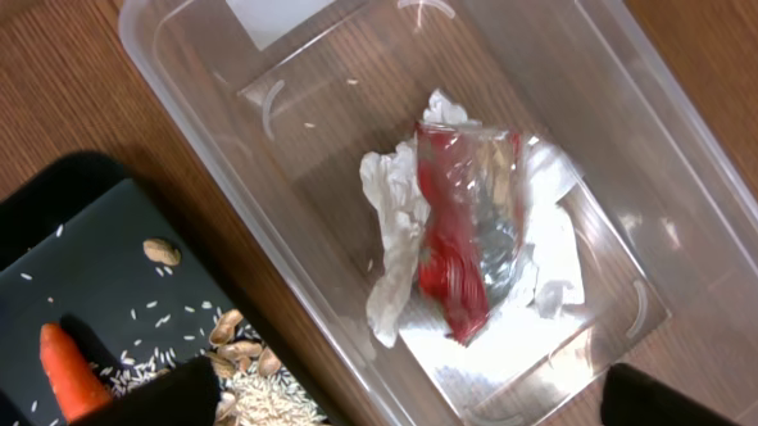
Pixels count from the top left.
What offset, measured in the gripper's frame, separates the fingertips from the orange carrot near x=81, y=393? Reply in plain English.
I'd say 20.0 cm to the left, 12.5 cm down and 10.9 cm forward.
